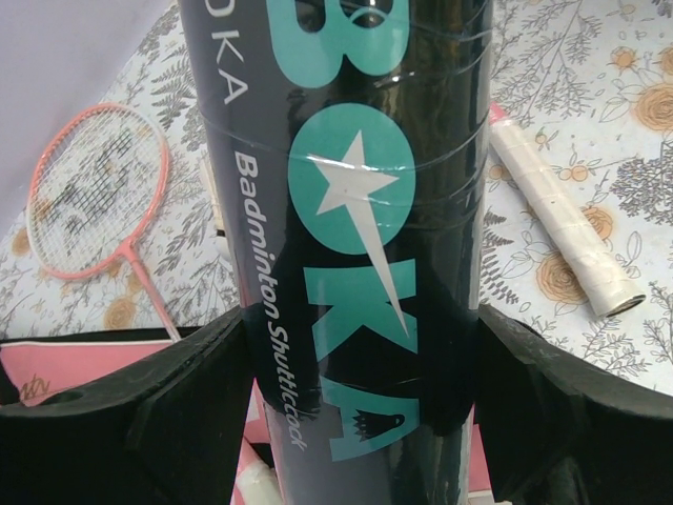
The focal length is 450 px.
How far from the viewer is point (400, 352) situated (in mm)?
100

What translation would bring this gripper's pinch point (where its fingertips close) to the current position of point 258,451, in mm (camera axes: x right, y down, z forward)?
(-69, 129, 193)

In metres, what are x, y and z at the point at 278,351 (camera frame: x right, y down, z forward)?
(-0.013, 0.023, 0.107)

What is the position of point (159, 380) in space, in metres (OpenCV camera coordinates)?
(-0.032, 0.023, 0.084)

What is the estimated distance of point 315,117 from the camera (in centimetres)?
7.9

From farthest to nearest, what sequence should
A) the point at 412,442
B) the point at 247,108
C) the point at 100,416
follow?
1. the point at 412,442
2. the point at 247,108
3. the point at 100,416

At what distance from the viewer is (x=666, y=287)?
0.274 metres

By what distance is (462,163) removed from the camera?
0.290 feet

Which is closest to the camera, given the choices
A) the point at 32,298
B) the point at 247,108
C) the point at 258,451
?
the point at 247,108

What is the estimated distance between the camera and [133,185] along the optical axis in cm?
52.0

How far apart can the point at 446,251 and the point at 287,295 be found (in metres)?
0.035

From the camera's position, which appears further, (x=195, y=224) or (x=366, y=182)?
(x=195, y=224)

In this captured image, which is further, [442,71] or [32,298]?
[32,298]

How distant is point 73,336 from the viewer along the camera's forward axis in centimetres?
46.5

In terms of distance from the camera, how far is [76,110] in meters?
0.609

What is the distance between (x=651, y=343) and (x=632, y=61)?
0.716 feet

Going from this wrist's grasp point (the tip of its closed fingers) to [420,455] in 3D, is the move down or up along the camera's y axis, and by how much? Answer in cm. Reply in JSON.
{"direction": "down", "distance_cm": 3.2}

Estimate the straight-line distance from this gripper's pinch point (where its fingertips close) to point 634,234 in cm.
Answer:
24.3

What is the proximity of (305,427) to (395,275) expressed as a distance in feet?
0.159

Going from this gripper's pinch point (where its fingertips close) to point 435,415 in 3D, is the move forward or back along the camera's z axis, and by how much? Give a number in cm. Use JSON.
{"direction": "back", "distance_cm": 3.7}

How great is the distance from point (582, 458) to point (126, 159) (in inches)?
22.34

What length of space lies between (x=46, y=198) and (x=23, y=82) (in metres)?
0.133

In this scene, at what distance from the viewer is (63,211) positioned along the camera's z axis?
554 mm

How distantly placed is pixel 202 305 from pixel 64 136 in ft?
1.125

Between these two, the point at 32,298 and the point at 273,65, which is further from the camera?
the point at 32,298

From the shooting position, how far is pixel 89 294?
492mm

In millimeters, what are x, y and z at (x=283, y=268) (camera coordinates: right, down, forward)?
(-11, 3, 95)
